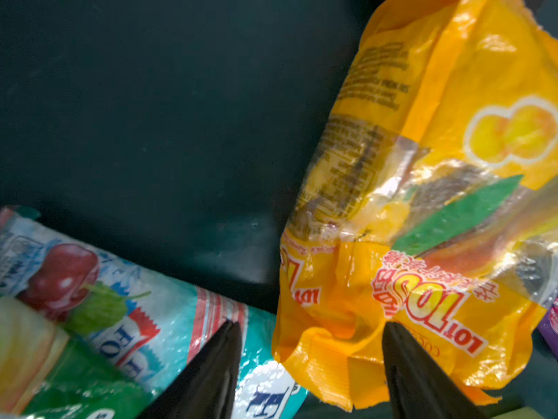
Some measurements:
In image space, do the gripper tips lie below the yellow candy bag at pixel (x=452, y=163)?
yes
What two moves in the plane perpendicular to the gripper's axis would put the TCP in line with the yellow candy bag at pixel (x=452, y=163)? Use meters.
right by 0.048 m, then up by 0.063 m
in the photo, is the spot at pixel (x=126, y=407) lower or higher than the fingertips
lower
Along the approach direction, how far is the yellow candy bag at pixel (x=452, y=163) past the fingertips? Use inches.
0.6 in
